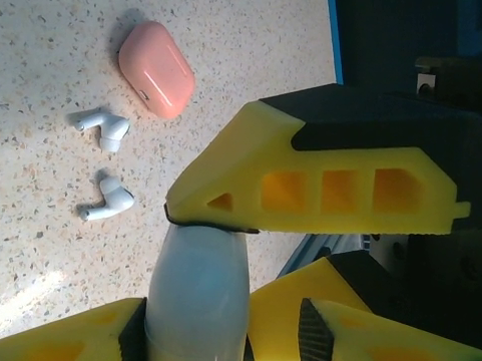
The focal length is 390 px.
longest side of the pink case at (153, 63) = 5.9 cm
